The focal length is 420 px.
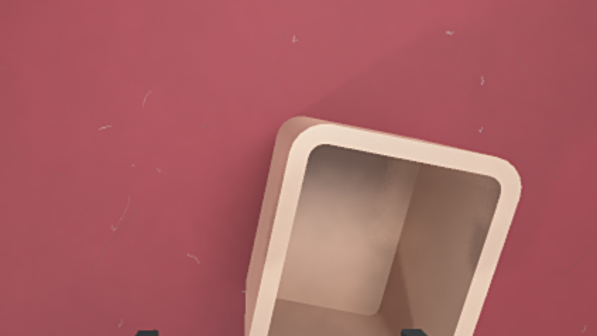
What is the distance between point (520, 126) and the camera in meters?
0.250

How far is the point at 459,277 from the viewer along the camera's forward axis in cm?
18.3

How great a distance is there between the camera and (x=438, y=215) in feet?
0.696

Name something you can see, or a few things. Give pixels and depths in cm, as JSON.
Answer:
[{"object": "bin", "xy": [369, 261], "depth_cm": 25.0}]

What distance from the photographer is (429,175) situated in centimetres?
23.0

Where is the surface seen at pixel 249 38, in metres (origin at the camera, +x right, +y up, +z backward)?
(-0.028, 0.069, -0.226)

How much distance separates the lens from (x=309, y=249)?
0.805 ft

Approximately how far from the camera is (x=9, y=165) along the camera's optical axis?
22.0cm

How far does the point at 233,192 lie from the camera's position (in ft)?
0.780

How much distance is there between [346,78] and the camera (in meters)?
0.235
